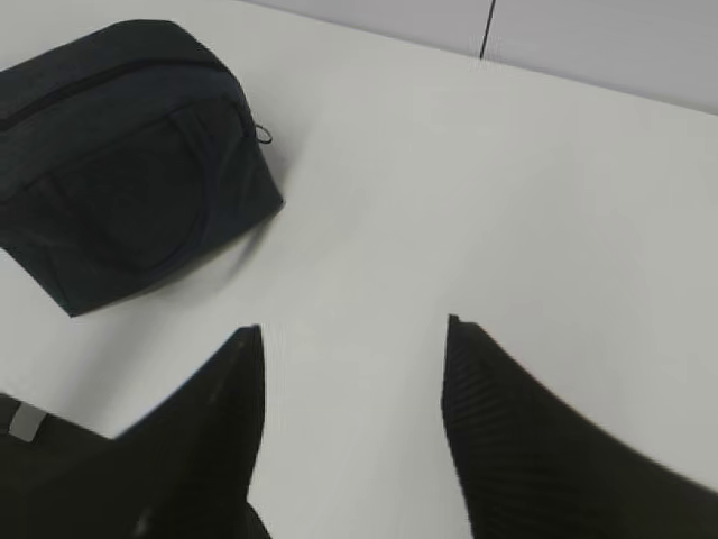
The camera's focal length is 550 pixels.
Question: Tell me the gap between the fingertips and the lunch bag located at column 125, row 157.
Answer: 0.349 m.

